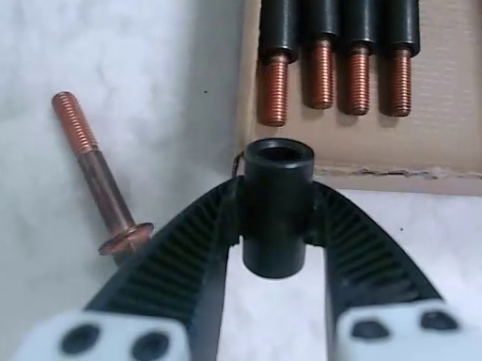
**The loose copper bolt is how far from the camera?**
About 0.170 m.

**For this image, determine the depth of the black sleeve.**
About 0.120 m.

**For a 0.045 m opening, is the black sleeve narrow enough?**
Yep.

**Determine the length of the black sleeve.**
About 0.043 m.

